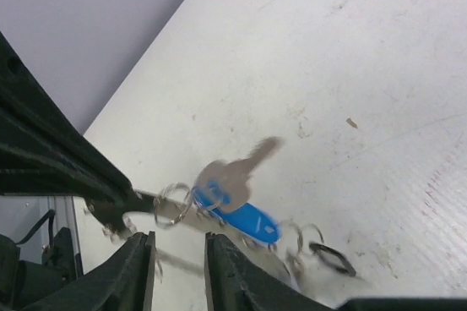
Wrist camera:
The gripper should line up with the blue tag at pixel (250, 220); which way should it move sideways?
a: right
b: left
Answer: a
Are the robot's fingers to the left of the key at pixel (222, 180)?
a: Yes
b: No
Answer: a
